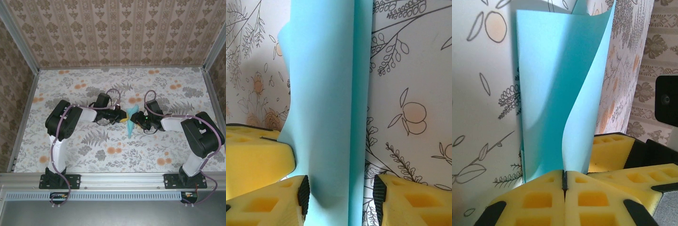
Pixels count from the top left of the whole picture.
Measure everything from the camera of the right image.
Tell me the gap between the fingertips and the sheet seen at 550,82. (in millimetres) Return JSON. Answer: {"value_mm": 49}
